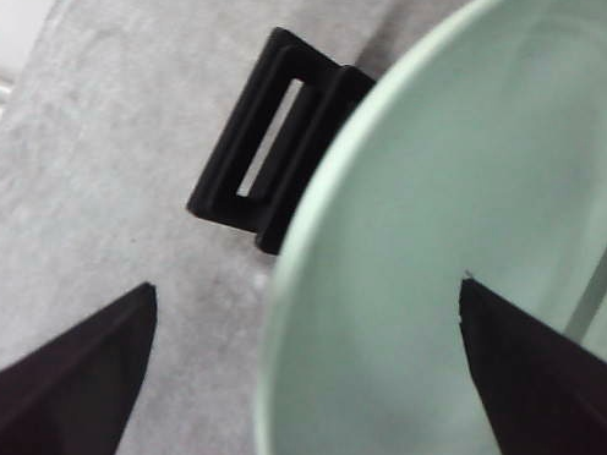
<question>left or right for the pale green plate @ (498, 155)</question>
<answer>Right</answer>
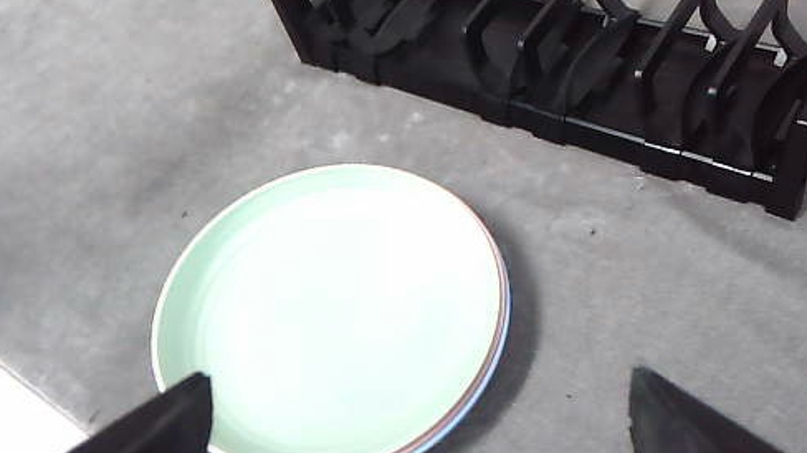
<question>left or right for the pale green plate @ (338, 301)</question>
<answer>Left</answer>
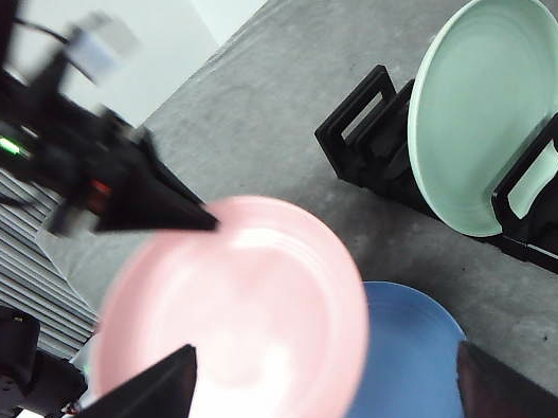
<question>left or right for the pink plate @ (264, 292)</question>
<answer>Left</answer>
